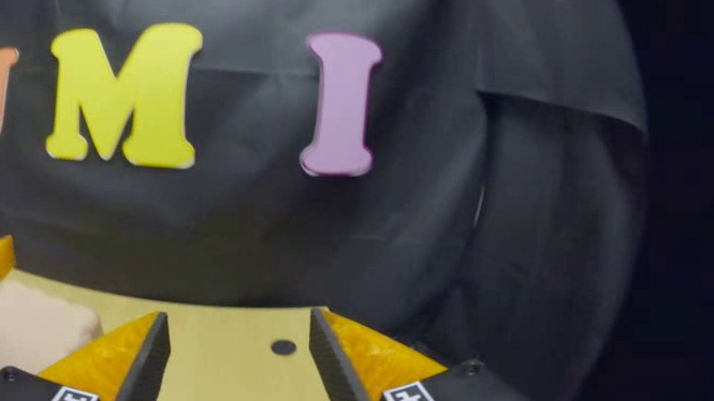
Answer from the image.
How far away from the viewer does point [518, 280] sit? No need to be exact.
Answer: 877 millimetres.
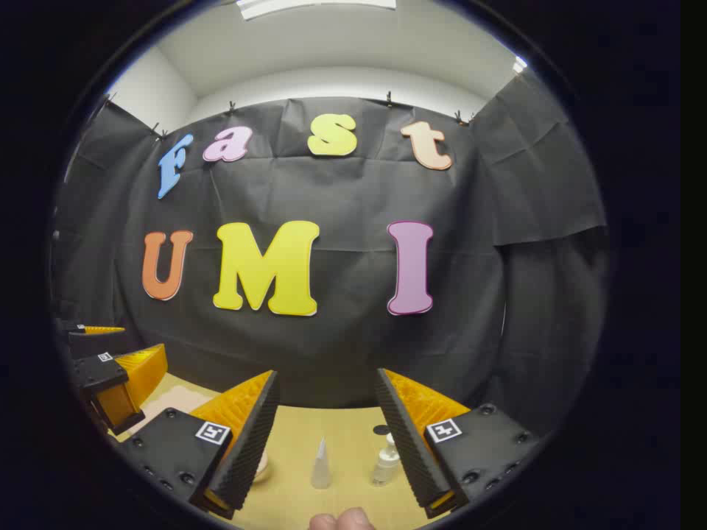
How far away from the viewer does point [380, 191] sit? No need to be exact.
Answer: 811 millimetres.
